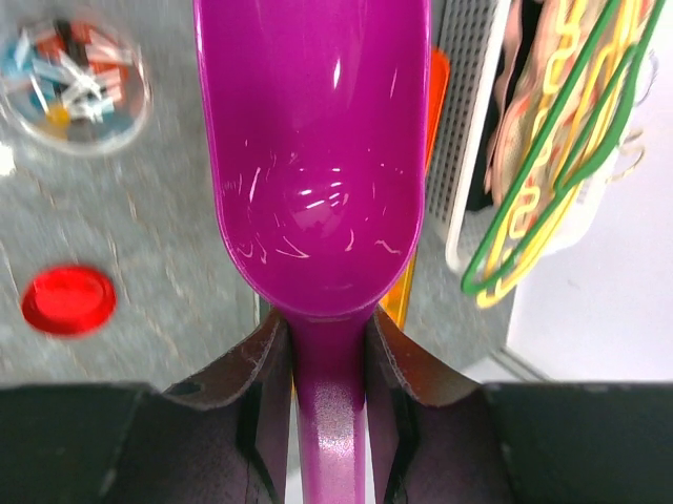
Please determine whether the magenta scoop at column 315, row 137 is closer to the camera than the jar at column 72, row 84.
yep
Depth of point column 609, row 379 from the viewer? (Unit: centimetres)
roughly 63.0 cm
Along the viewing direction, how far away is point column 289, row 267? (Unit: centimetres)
roughly 11.3 cm
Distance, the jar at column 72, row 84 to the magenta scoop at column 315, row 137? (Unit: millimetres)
roughly 237 mm
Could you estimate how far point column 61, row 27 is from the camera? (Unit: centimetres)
roughly 25.8 cm
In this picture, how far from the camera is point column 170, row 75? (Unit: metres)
roughly 0.308 m
